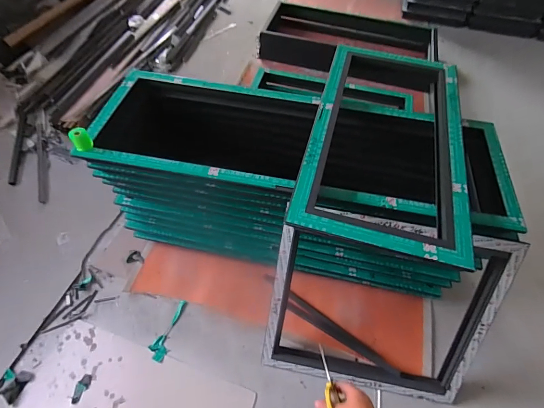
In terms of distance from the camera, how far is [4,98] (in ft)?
7.150

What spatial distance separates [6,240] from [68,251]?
1.001 ft

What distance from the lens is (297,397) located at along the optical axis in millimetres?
1302

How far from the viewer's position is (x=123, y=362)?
4.330 ft

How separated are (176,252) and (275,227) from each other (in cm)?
58.4

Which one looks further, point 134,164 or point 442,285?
point 442,285

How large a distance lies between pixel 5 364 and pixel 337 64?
1.773 meters

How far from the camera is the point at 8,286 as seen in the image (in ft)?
4.861

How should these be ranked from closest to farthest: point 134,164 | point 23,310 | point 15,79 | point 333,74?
point 134,164, point 333,74, point 23,310, point 15,79

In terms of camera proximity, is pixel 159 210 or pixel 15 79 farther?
pixel 15 79

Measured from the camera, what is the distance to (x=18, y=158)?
190.5 cm

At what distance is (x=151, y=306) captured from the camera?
1.433 metres

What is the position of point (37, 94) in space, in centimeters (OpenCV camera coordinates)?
(-157.3, -73.5, 221.7)

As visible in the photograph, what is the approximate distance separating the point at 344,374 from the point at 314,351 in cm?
15.3

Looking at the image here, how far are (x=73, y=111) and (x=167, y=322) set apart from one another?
1.557 meters

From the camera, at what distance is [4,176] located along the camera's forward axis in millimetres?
1848

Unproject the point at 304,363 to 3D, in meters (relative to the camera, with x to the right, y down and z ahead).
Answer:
(0.131, 0.652, 1.347)

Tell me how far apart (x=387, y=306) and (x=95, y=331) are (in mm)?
1270

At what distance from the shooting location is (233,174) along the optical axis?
106.2 cm

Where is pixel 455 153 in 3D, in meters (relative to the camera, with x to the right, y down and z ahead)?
(0.591, -0.162, 1.066)

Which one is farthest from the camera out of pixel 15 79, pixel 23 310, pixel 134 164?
pixel 15 79

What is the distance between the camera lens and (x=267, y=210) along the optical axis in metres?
1.225

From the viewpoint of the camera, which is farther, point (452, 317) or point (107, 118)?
point (452, 317)
